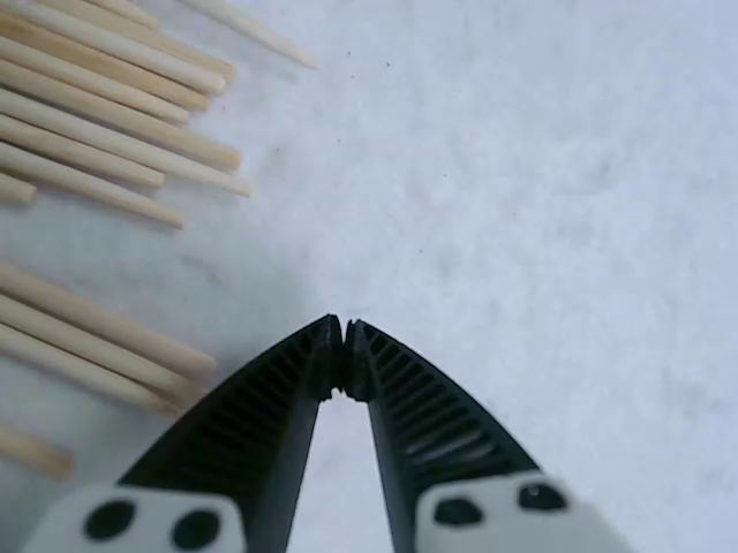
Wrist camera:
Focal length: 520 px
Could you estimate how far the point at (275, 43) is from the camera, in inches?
Estimated at 6.6 inches.
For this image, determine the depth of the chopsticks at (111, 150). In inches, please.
Its depth is about 5.8 inches.
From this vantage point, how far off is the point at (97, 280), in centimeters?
Looks like 14.5 centimeters.
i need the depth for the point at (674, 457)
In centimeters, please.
Estimated at 19.1 centimeters.
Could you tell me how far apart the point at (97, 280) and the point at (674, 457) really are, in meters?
~0.203 meters
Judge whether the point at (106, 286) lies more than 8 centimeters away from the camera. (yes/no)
Yes.
